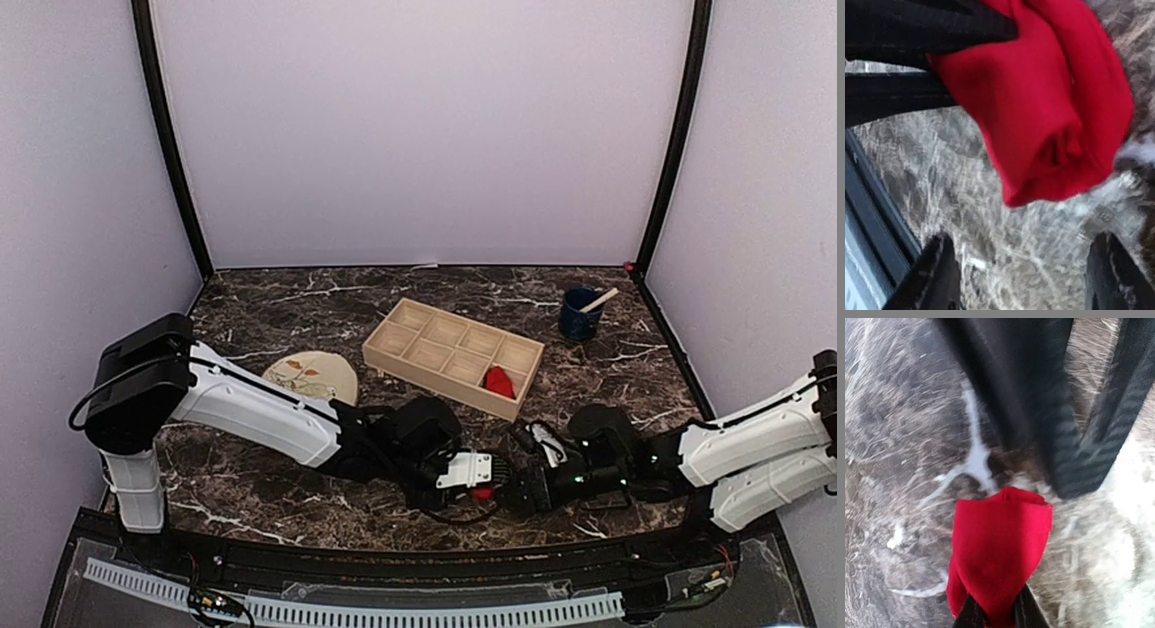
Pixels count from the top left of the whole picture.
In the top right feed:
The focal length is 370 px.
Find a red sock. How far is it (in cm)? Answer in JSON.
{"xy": [1052, 100], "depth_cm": 8.3}
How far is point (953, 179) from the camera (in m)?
0.153
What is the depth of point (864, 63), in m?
0.205
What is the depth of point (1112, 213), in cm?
10.6
